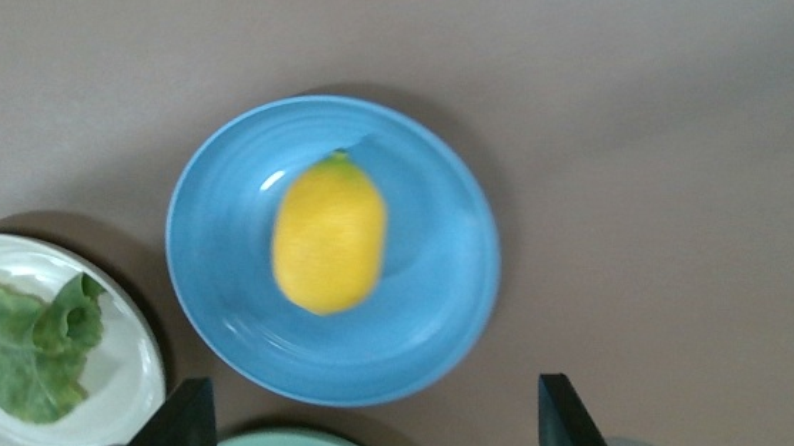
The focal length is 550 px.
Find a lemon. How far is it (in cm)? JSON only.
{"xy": [330, 224], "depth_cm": 29.6}
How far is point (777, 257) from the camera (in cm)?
32.9
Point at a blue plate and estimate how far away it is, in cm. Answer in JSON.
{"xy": [374, 352], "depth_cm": 36.4}
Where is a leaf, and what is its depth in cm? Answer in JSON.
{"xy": [26, 345], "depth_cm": 36.4}
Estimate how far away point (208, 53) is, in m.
0.333
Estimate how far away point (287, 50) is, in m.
0.328
